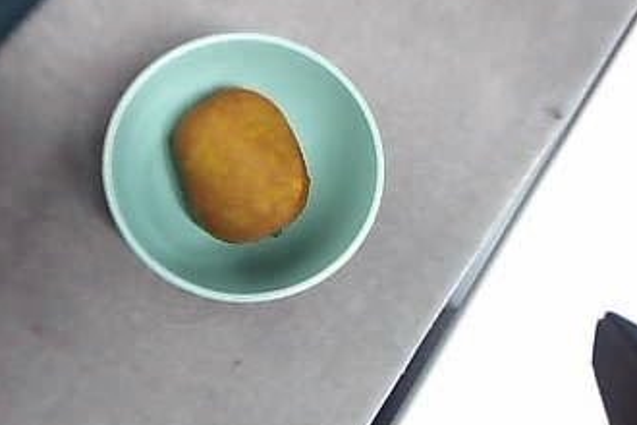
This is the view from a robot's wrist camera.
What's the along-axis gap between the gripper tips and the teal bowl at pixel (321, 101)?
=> 28.4 centimeters
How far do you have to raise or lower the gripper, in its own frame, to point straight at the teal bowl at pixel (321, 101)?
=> 6.0 centimeters down
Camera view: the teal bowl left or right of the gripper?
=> right
